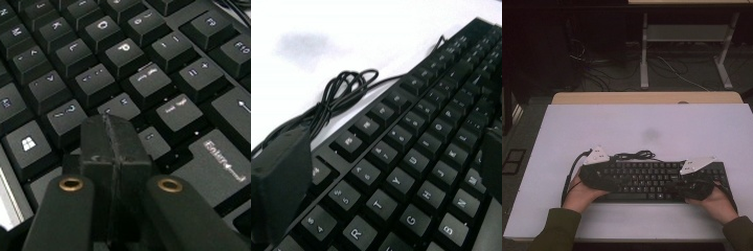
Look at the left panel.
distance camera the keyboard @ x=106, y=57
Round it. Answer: 13 cm
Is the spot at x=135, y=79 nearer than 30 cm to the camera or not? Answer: yes
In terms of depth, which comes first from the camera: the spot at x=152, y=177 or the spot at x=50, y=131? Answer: the spot at x=152, y=177
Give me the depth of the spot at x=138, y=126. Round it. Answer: 12 cm
